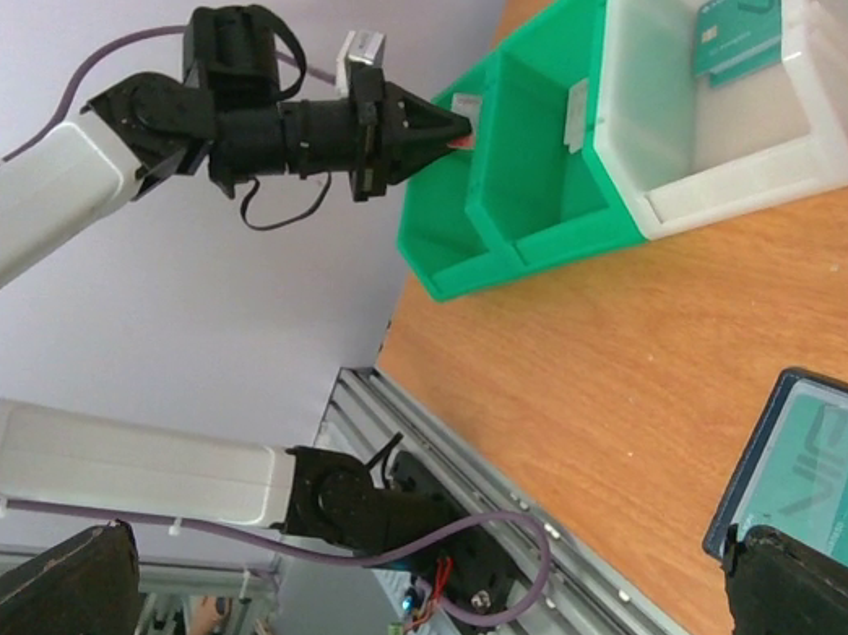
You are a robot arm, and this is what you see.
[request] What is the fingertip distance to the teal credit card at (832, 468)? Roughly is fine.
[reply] 10 in away.
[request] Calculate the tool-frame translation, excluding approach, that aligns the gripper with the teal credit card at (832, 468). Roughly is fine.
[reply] You'd move 7 in to the right and 4 in down.
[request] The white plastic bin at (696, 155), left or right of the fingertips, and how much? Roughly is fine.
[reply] Something like 7 in to the right.
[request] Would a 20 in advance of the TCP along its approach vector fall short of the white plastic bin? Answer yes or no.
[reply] No.
